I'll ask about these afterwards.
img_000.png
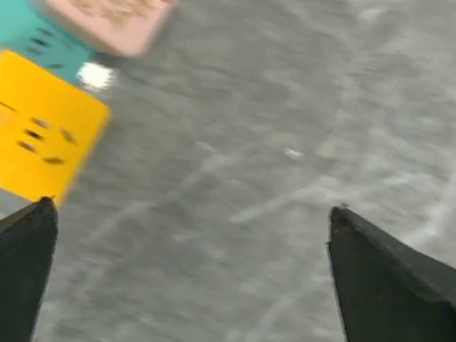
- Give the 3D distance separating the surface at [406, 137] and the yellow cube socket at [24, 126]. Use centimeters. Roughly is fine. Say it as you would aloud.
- Twenty-nine centimetres.
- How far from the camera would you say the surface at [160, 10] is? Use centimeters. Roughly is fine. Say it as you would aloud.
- Twenty-five centimetres.
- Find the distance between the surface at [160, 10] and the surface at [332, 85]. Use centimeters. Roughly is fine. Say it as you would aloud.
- Seventeen centimetres.
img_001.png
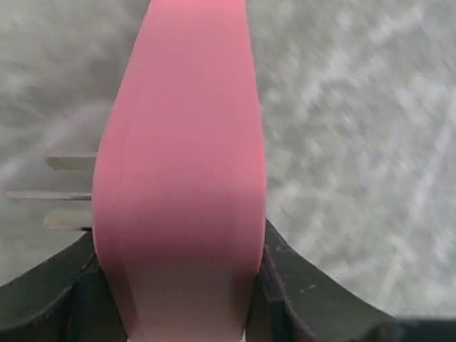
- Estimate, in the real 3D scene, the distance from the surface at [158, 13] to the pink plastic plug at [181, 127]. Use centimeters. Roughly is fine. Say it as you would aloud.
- Five centimetres.
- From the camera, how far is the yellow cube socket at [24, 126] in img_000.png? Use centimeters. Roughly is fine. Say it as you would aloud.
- Twenty-three centimetres.
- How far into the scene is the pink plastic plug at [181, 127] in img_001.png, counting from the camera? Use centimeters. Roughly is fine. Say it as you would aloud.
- Ten centimetres.
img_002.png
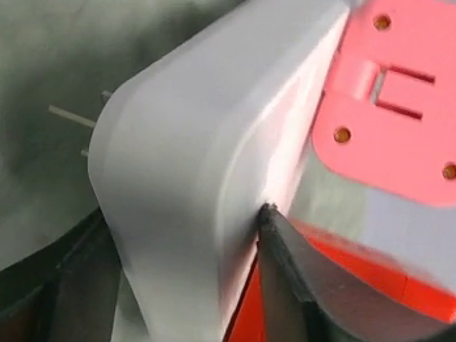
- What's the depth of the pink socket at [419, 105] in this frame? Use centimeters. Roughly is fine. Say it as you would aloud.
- Eighteen centimetres.
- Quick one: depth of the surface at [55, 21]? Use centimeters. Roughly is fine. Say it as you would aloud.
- Fourteen centimetres.
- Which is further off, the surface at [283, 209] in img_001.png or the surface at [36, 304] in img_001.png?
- The surface at [283, 209] in img_001.png.
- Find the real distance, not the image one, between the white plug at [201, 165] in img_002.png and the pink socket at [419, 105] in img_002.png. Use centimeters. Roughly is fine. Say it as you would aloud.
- Ten centimetres.
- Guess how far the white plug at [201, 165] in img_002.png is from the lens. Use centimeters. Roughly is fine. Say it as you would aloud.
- Eleven centimetres.
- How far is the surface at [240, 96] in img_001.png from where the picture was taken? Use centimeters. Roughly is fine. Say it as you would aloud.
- Eleven centimetres.
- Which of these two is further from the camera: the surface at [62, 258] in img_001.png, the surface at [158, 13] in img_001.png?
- The surface at [158, 13] in img_001.png.
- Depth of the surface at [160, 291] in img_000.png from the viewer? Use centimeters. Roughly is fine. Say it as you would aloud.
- Thirty-seven centimetres.
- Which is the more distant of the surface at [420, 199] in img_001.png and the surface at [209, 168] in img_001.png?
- The surface at [420, 199] in img_001.png.
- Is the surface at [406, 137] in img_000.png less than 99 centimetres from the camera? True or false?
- True.
